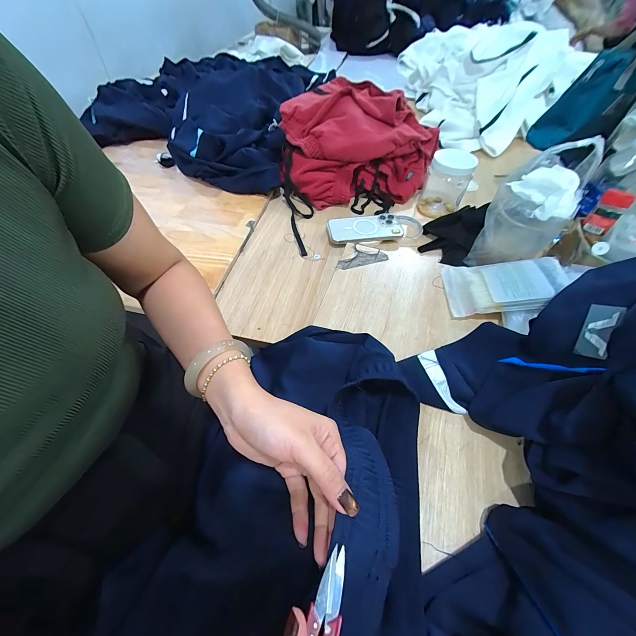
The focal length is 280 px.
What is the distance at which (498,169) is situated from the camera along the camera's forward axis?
2.614 ft

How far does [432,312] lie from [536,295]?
14.6cm

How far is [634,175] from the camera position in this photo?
1.735 ft

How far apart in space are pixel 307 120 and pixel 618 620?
84.8cm

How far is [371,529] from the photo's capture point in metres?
0.198

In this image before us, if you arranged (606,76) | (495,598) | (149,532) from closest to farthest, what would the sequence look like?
(495,598) < (149,532) < (606,76)

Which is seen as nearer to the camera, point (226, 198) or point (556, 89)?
point (226, 198)

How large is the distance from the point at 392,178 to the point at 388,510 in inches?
27.82

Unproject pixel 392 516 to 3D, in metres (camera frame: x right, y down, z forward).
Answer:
(0.056, 0.149, 0.207)

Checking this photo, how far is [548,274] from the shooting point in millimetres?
424

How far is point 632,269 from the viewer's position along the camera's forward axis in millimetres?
307

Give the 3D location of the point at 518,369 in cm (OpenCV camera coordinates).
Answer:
(24.0, 6.1, 33.1)

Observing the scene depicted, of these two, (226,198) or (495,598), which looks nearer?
(495,598)

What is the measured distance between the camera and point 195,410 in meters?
0.376

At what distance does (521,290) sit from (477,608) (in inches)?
15.30

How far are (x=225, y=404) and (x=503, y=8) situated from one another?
2.595 m

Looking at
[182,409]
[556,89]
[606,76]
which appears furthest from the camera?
[556,89]

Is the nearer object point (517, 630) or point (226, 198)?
point (517, 630)

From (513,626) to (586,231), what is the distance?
59.0cm

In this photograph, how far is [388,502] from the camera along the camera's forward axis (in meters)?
0.215

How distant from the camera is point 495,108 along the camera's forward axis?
2.793ft

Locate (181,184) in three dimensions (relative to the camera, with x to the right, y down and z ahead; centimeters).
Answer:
(-37.8, -37.1, 76.4)

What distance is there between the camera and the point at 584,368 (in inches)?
11.12
